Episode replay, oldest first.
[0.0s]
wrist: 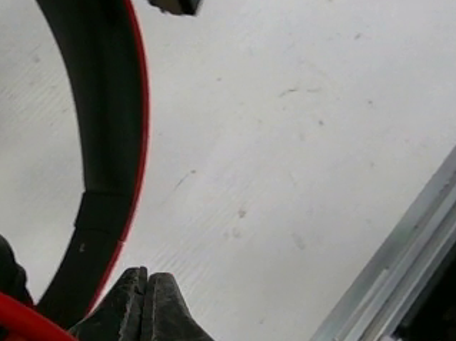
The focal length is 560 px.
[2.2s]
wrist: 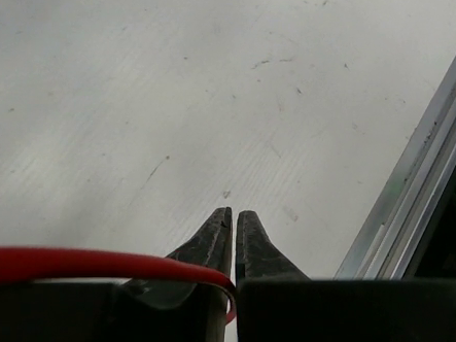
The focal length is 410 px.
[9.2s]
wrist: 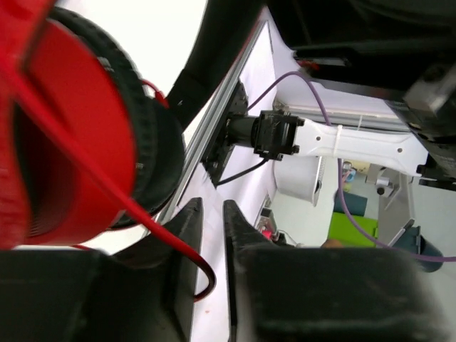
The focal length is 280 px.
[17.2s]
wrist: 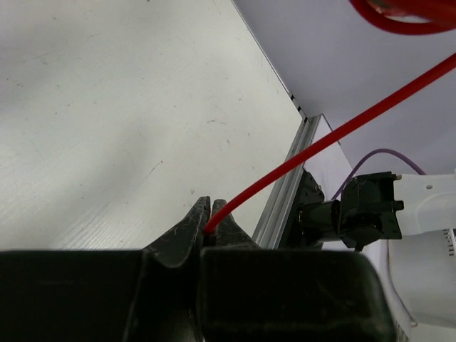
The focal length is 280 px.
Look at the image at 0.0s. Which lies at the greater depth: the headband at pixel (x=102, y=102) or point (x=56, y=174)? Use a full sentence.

Of the headband at pixel (x=102, y=102) and point (x=56, y=174), the more remote from the camera is point (x=56, y=174).

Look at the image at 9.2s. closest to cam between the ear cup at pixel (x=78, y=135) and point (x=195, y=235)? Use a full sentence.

Between the ear cup at pixel (x=78, y=135) and point (x=195, y=235), the one more in the foreground is the ear cup at pixel (x=78, y=135).

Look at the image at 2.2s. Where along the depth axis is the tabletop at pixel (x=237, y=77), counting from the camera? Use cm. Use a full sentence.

From where the picture was taken, the tabletop at pixel (x=237, y=77) is about 30.1 cm away.

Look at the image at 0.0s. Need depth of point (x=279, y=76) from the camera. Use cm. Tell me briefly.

Point (x=279, y=76) appears at a camera distance of 44.7 cm.

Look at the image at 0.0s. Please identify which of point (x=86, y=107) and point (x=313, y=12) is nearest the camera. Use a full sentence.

Between point (x=313, y=12) and point (x=86, y=107), the nearer to the camera turns out to be point (x=86, y=107).

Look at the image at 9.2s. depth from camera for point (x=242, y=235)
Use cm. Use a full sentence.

The estimated depth of point (x=242, y=235) from the camera is 9.2 cm.

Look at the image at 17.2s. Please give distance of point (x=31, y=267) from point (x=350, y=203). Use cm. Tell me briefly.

From point (x=31, y=267) to point (x=350, y=203) it is 38.6 cm.

